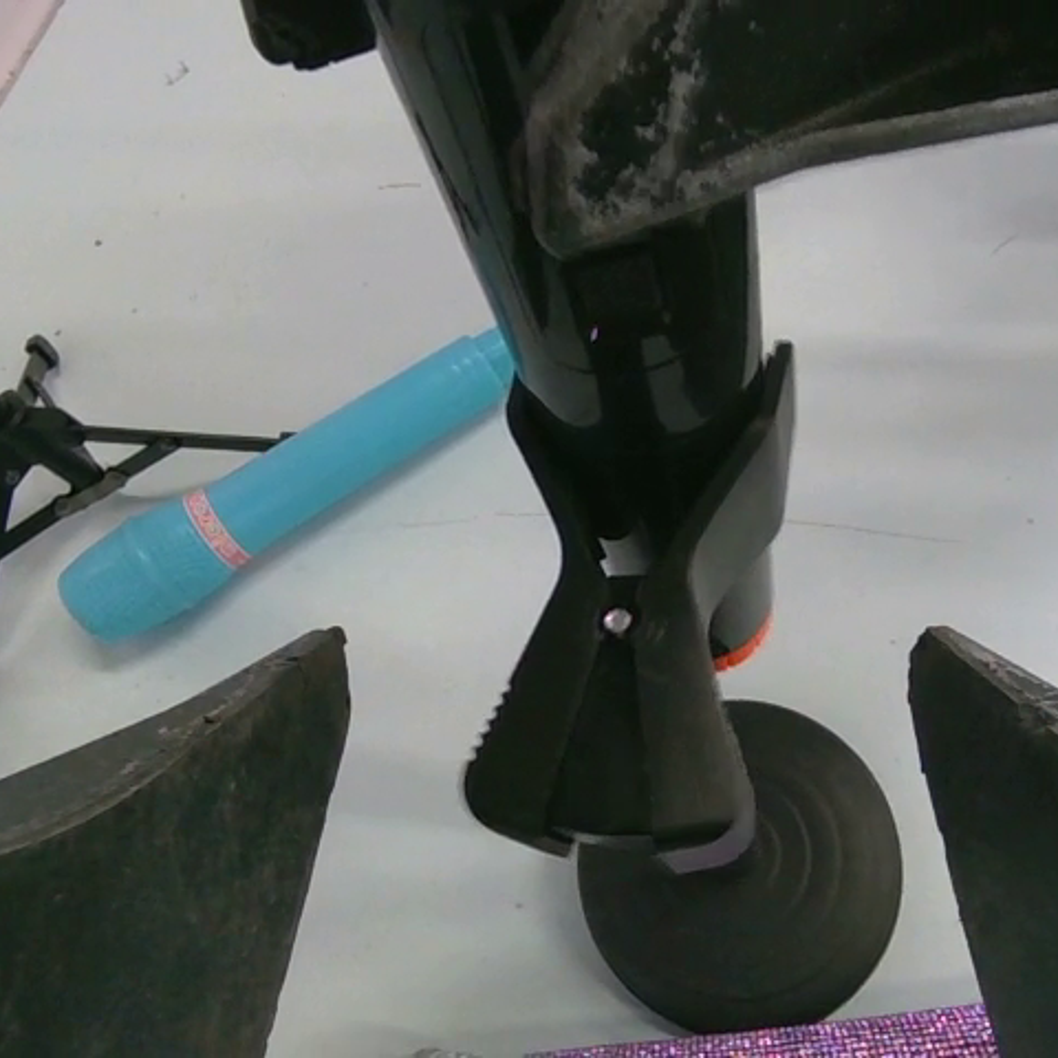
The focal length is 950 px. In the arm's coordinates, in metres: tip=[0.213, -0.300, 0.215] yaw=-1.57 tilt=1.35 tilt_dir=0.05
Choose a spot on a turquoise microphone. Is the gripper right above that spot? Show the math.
Turquoise microphone: at (281, 494)
Where the gripper would land: (629, 651)
Gap right in the image ≈ -0.190 m
Gap up in the image ≈ 0.144 m
Image right, in the arm's axes = (cos(yaw), sin(yaw)) = (cos(-1.57), sin(-1.57)) = (0.001, -1.000)
Image up, in the arm's axes = (-sin(yaw), cos(yaw)) = (1.000, 0.001)
Move = gap right × image right + gap up × image up = -0.190 × (0.001, -1.000) + 0.144 × (1.000, 0.001) = (0.144, 0.190) m
Target = tip + move = (0.213, -0.300) + (0.144, 0.190) = (0.357, -0.110) m
Length of the move = √(0.144² + 0.190²) = 0.238 m
Lined up (within 0.02 m)? 0.238 ≥ 0.02, so no
